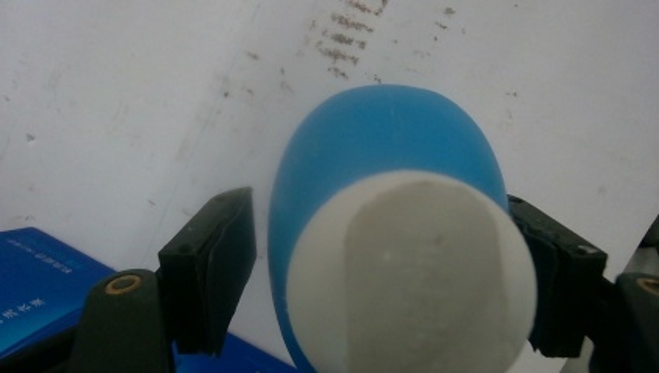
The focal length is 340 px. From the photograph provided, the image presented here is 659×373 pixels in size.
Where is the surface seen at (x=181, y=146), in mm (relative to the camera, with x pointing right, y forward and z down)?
(-104, 235, -28)

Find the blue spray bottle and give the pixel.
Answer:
(389,193)

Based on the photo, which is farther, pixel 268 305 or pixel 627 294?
pixel 268 305

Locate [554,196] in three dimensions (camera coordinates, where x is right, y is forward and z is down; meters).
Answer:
(0.149, 0.223, 0.007)

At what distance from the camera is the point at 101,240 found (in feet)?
0.80

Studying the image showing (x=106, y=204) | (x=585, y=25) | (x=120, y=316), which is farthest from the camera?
(x=106, y=204)

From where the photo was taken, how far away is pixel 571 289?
0.07 meters

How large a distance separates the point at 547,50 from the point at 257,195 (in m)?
0.21

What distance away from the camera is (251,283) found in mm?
239

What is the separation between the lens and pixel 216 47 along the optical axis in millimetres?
229

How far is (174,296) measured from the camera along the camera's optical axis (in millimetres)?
71

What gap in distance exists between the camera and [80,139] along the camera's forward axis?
24.0 cm

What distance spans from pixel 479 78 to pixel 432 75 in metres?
0.03

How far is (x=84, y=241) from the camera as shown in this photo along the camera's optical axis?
245 millimetres

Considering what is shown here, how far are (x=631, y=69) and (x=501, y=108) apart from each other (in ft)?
0.28

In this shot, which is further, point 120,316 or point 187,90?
point 187,90

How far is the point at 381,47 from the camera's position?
22.2 centimetres

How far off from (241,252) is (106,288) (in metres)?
0.04
